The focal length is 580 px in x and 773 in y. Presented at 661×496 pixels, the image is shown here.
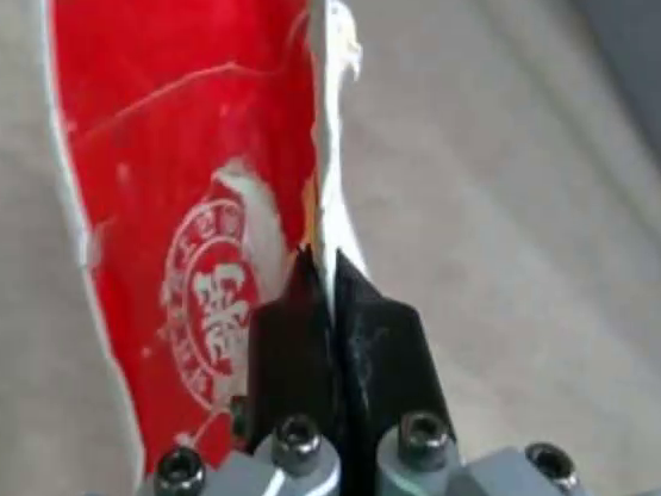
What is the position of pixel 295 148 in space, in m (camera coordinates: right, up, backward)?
(-0.009, 0.019, -0.153)

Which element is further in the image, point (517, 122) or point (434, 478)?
point (517, 122)

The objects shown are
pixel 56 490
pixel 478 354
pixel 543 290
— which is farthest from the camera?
pixel 543 290

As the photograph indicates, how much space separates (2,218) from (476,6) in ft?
1.595

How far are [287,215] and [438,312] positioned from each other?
250mm

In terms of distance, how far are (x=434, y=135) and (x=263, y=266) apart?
319 millimetres

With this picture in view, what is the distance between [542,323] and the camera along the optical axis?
19.08 inches

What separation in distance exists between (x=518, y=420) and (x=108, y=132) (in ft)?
1.117

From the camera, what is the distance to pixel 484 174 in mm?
491

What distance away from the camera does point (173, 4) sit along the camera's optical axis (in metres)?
0.160

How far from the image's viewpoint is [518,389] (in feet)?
1.407

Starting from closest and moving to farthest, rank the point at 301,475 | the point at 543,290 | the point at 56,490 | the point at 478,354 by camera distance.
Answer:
the point at 301,475 < the point at 56,490 < the point at 478,354 < the point at 543,290

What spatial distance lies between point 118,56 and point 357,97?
0.816 ft

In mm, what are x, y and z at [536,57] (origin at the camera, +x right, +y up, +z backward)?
(217, 151, -653)

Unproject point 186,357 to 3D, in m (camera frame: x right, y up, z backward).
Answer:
(-0.039, -0.022, -0.154)

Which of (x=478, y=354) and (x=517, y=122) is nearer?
(x=478, y=354)

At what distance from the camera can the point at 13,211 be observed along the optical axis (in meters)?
0.208

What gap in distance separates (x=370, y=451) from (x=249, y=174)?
78 mm

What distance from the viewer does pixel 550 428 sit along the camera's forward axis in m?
0.445

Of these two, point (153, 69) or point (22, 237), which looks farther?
point (22, 237)

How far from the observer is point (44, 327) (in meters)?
0.204

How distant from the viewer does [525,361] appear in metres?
0.446

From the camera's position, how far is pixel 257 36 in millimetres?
161
